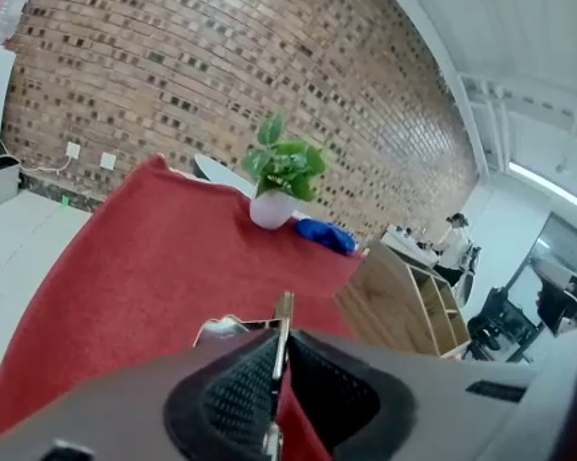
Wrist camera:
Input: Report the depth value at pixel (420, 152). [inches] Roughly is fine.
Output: 89 inches.
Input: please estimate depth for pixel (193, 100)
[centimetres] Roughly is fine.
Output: 115 centimetres.
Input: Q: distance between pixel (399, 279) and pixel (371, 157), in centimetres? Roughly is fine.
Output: 206 centimetres.
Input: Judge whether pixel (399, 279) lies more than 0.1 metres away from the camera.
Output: Yep.
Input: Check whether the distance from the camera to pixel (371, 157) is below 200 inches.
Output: Yep.
